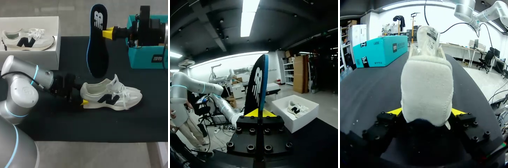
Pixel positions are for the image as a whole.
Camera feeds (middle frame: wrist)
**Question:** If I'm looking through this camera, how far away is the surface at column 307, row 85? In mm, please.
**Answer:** It's roughly 2845 mm from the lens.

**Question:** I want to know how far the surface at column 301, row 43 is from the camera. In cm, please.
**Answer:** Estimated at 319.1 cm.

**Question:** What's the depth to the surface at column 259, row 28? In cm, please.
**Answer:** Roughly 296.6 cm.

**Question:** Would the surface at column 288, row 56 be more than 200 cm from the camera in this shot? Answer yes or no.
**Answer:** Yes.

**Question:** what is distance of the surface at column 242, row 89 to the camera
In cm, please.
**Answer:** It's 411.7 cm away.

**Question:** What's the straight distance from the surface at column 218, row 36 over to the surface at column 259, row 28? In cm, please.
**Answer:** approx 203.9 cm

